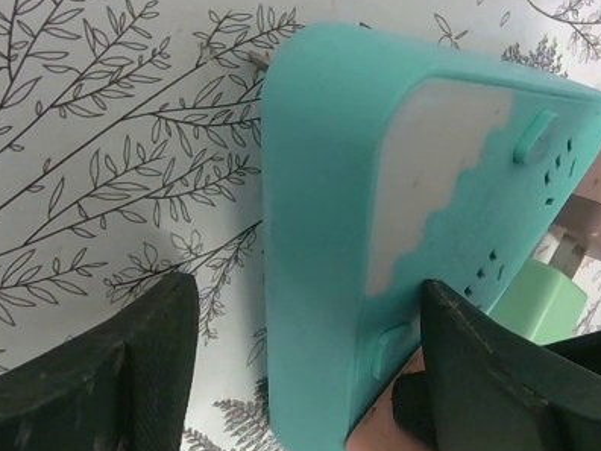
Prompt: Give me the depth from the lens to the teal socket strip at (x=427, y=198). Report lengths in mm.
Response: 128 mm.

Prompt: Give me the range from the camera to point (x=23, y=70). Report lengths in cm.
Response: 11.2 cm.

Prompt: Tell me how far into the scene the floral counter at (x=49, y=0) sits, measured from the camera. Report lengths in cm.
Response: 11.1 cm.

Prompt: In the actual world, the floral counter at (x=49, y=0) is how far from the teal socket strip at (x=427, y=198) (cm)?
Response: 8.5 cm.

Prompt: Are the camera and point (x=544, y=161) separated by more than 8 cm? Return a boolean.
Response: True

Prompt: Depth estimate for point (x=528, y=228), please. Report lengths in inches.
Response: 7.3 in.

